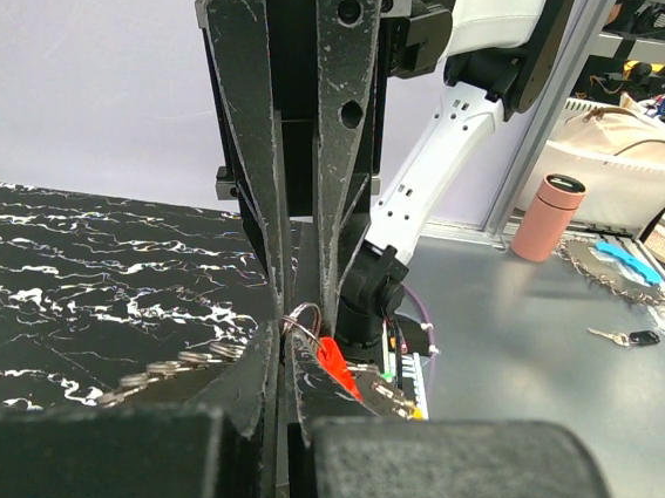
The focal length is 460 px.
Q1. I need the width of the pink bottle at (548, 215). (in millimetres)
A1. 62 millimetres.

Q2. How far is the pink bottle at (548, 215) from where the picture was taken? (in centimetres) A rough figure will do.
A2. 71 centimetres.

